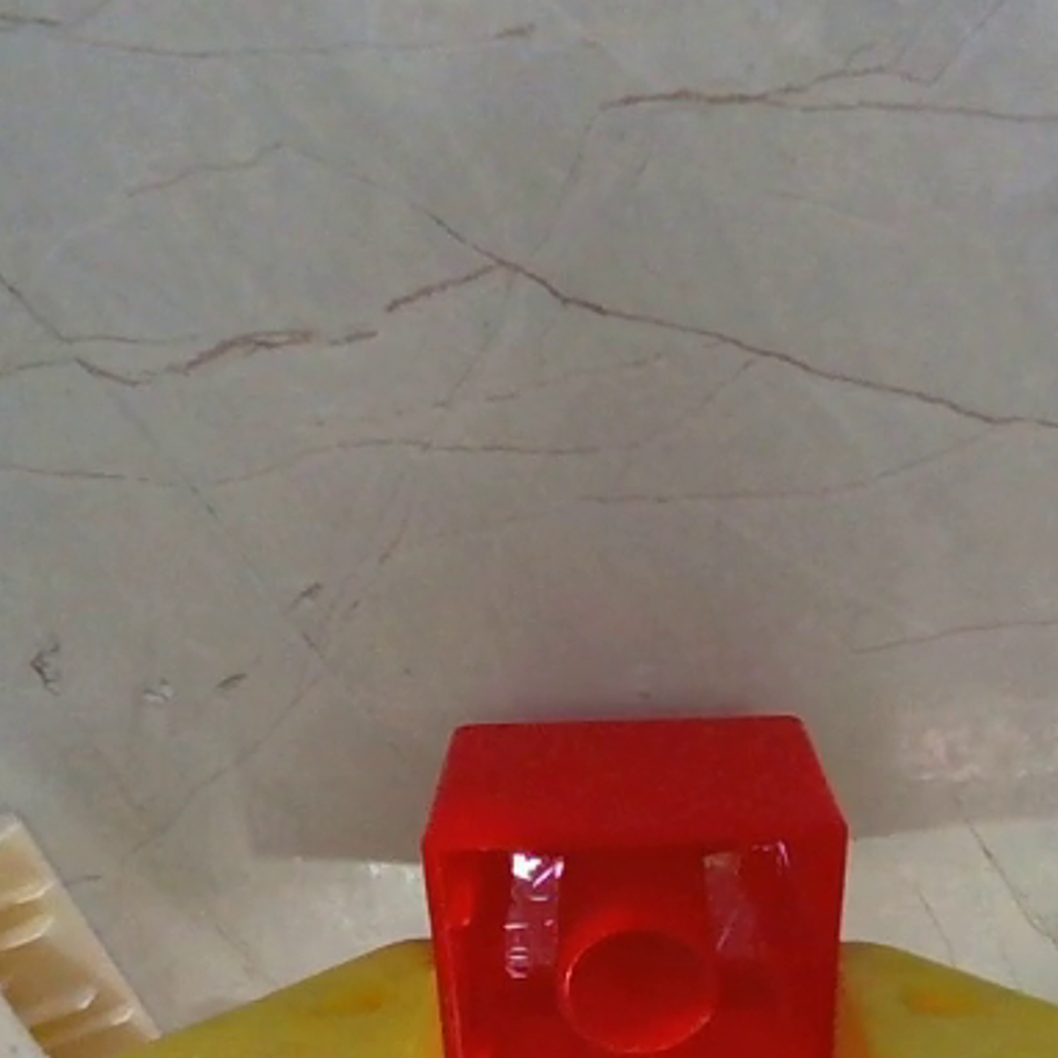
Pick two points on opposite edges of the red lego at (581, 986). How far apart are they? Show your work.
Actual size ≈ 3.0 cm
Opposite edges: (440, 986), (835, 986)
Size in pixels = 835 − 440 = 395 px
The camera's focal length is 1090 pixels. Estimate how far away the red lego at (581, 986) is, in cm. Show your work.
Depth = focal length × actual size ÷ size in pixels = 1090 × 3.0 ÷ 395 = 8.3 cm
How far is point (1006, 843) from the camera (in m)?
0.109
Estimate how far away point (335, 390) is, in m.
0.092
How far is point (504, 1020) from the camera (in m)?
0.086
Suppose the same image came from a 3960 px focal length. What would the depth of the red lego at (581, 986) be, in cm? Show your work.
Depth = focal length × actual size ÷ size in pixels = 3960 × 3.0 ÷ 395 = 30.1 cm
